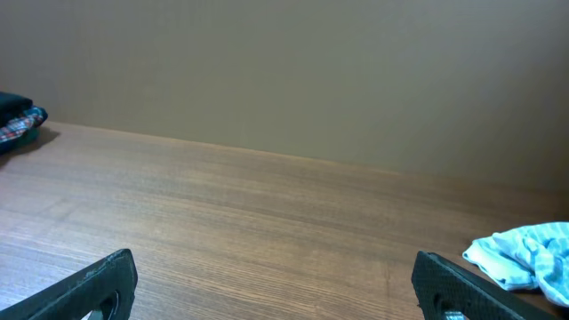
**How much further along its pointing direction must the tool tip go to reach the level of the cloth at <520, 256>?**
184 millimeters

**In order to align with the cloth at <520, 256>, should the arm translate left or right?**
Right

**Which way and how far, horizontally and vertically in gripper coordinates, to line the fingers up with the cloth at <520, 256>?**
Right 275 millimeters; down 169 millimeters

